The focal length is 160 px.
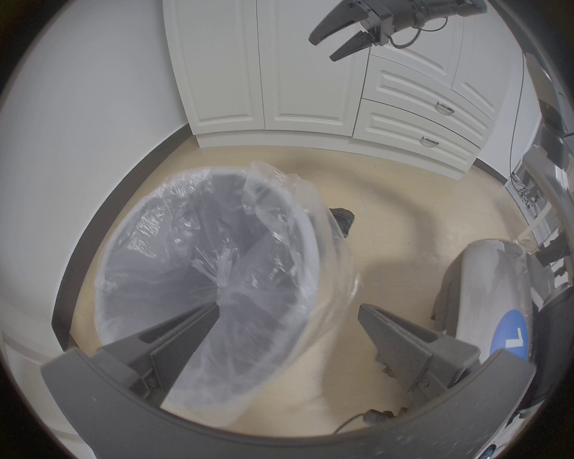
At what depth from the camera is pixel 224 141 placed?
707 mm

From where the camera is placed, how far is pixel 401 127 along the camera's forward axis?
507 mm

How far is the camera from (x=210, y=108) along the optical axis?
0.553 meters

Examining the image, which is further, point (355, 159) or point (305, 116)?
point (355, 159)

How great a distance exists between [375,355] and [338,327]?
0.104 metres

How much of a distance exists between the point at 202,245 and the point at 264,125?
64.5 cm

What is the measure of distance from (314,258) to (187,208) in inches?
6.81

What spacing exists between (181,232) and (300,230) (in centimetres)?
16.3

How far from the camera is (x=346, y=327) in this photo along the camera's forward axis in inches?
10.88

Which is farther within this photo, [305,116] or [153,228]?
[305,116]

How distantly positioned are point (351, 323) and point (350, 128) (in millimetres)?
724

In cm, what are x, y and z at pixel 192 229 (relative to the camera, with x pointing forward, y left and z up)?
(19.4, 13.0, 0.1)

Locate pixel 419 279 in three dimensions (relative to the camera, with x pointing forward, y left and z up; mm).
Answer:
(325, -358, -132)

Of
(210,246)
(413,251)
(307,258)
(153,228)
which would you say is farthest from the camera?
(413,251)

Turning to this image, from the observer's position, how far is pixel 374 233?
0.410 m

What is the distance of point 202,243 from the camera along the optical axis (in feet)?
0.692

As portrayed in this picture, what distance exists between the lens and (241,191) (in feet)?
0.593

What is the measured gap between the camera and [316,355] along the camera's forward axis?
0.810ft

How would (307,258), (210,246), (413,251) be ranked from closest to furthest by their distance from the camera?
(307,258) → (210,246) → (413,251)

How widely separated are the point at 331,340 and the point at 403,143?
2.752 feet

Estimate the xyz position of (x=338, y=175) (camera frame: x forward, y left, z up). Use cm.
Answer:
(56.9, -20.3, 21.3)

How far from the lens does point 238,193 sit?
184 millimetres
